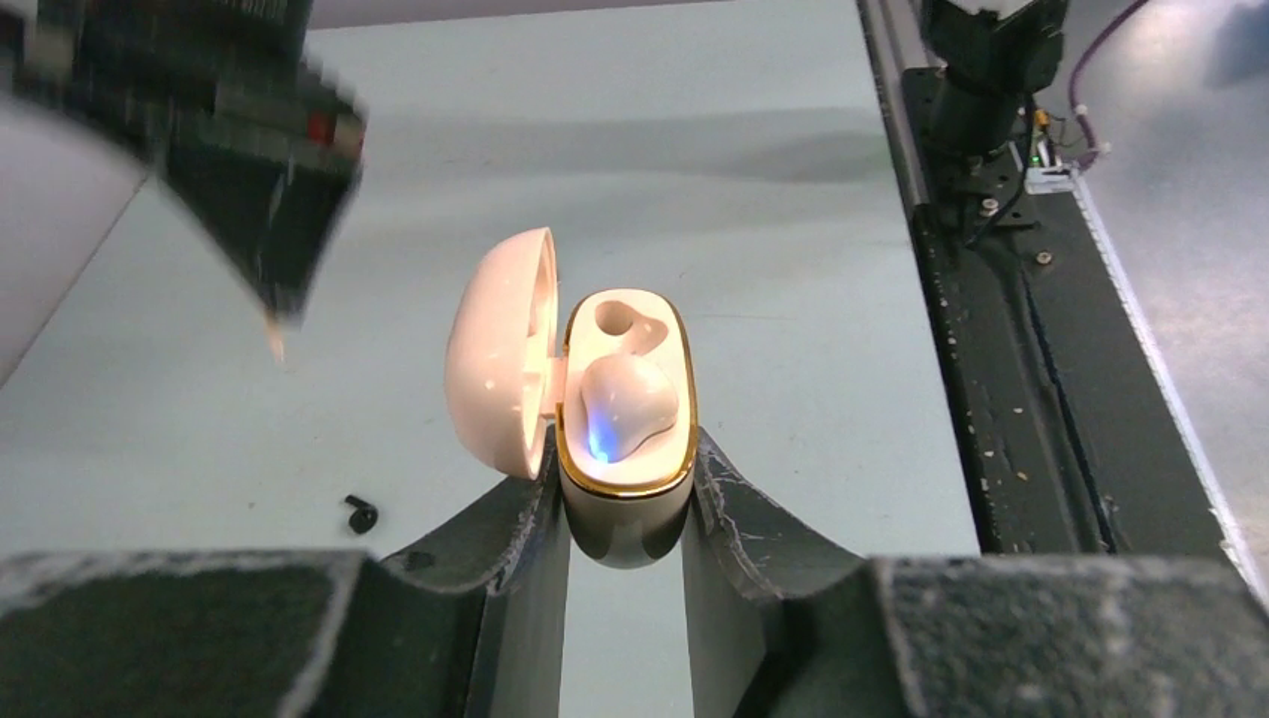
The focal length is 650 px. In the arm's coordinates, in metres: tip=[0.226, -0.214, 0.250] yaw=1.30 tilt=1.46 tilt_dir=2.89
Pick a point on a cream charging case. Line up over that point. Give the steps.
Cream charging case: pixel (614, 388)
Spot straight below the gripper: (632, 442)
Error right in the picture ≈ 0.003 m
Error up in the picture ≈ -0.016 m (measured parallel to the ground, though from here the point appears above the landing spot)
Picture right, in the arm's axes = (cos(yaw), sin(yaw)) = (cos(1.30), sin(1.30)) = (0.267, 0.964)
Picture up, in the arm's axes = (-sin(yaw), cos(yaw)) = (-0.964, 0.267)
Move = error right × picture right + error up × picture up = 0.003 × (0.267, 0.964) + (-0.016) × (-0.964, 0.267) = (0.016, -0.001) m
Goal = tip + move = (0.226, -0.214) + (0.016, -0.001) = (0.242, -0.215) m
Distance to move = √(0.016² + (-0.001)²) = 0.016 m
Lined up before the move (within 0.02 m)? 0.016 < 0.02, so yes
